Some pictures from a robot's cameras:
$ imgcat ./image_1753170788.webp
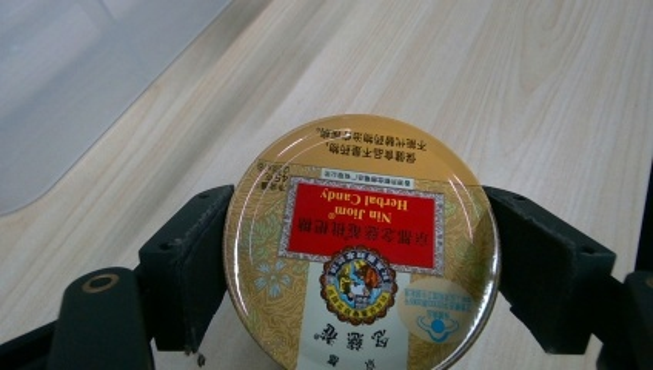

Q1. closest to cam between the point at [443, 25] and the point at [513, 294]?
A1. That's the point at [513, 294].

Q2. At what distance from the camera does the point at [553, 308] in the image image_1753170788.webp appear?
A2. About 69 mm.

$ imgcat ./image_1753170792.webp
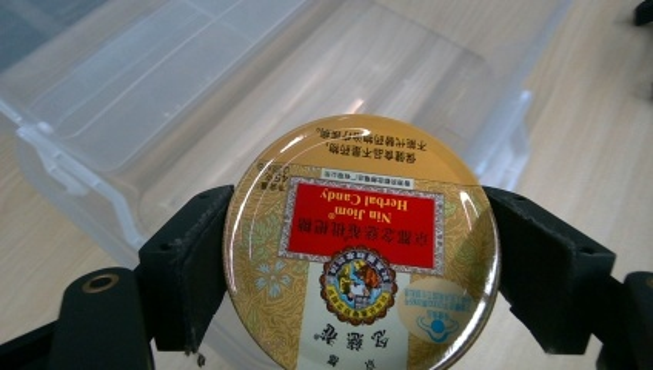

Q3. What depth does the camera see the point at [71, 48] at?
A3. About 311 mm.

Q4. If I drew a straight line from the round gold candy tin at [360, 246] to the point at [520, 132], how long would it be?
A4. About 181 mm apart.

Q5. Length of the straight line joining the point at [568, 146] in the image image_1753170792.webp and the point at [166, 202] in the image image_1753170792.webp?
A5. Roughly 336 mm in a straight line.

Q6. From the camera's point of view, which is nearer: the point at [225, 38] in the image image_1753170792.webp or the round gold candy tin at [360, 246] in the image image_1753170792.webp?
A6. The round gold candy tin at [360, 246] in the image image_1753170792.webp is closer to the camera.

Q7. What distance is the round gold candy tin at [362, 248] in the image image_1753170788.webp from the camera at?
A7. 76 mm, roughly.

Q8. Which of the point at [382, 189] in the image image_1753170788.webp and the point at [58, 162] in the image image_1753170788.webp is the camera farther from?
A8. The point at [58, 162] in the image image_1753170788.webp is further.

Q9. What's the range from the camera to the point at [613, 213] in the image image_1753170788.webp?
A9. Somewhere near 158 mm.

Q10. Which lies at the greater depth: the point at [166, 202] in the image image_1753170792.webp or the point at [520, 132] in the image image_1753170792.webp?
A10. The point at [166, 202] in the image image_1753170792.webp, I'd say.

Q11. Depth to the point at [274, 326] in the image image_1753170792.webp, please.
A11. Roughly 71 mm.

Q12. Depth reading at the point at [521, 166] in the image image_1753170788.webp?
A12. Depth: 164 mm.

